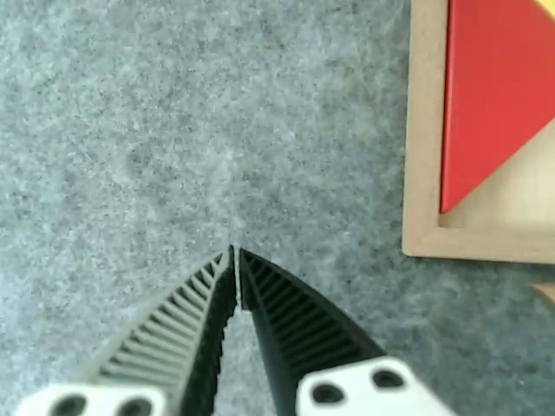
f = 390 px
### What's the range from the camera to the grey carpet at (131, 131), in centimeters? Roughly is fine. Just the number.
15

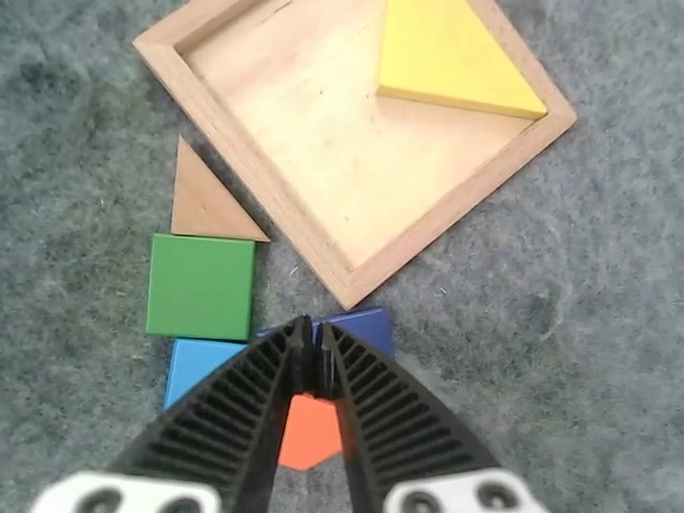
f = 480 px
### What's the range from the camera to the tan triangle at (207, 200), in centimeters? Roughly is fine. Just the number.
18

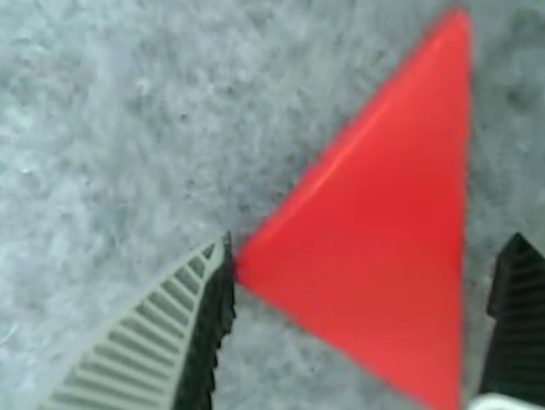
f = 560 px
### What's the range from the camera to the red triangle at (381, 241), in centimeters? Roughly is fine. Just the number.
10

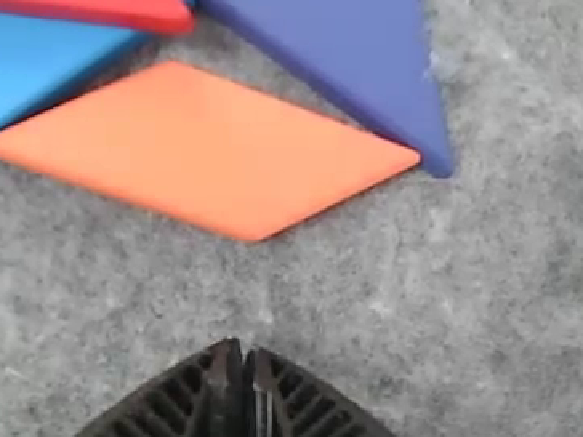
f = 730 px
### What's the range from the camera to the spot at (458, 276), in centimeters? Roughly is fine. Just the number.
15

